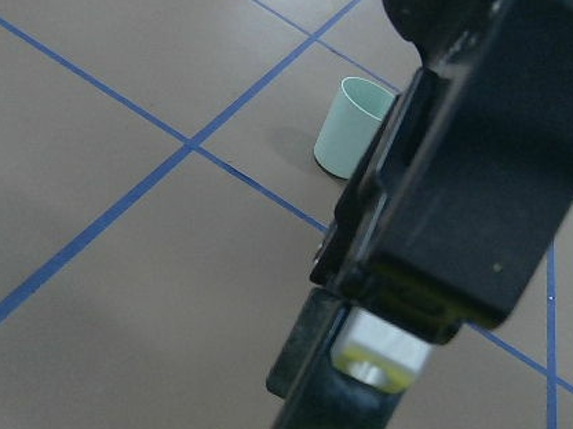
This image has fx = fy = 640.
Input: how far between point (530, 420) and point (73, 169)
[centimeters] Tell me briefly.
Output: About 43.1 centimeters, straight-line.
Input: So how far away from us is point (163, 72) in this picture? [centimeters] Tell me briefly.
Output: Estimated at 67.6 centimeters.
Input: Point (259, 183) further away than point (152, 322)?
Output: yes
